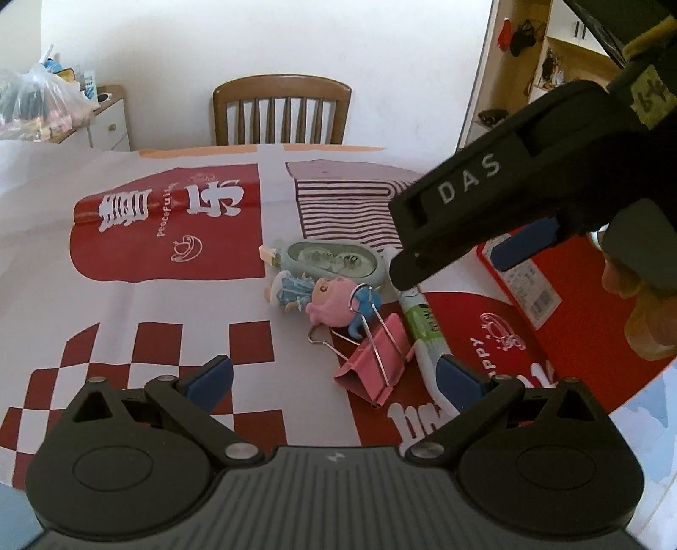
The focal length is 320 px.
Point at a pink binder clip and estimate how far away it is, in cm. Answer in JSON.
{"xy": [375, 367], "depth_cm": 17.4}
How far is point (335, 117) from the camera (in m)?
0.97
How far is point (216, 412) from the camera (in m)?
0.16
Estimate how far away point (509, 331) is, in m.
0.23
